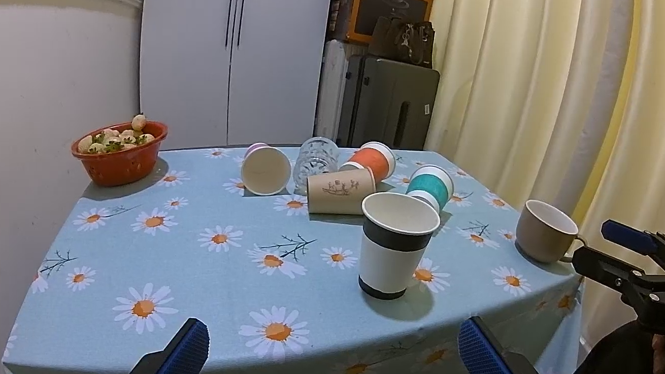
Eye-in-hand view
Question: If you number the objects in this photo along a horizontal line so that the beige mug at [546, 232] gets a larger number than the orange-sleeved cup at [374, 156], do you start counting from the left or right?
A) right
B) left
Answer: B

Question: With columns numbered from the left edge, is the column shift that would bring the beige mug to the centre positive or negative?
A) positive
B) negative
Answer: B

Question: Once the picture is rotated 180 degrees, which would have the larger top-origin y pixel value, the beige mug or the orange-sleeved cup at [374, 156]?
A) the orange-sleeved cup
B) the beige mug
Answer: A

